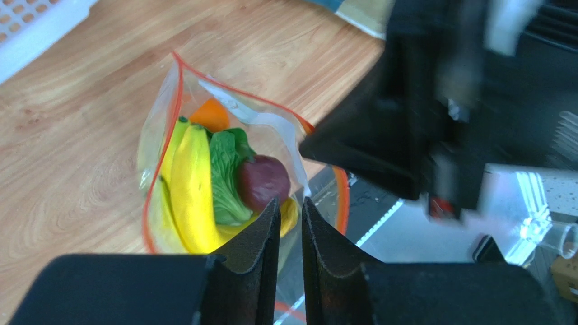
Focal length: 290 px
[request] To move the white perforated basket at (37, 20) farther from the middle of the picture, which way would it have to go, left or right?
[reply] left
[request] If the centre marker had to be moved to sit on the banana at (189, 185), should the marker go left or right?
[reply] left
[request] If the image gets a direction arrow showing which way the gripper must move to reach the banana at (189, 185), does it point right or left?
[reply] left
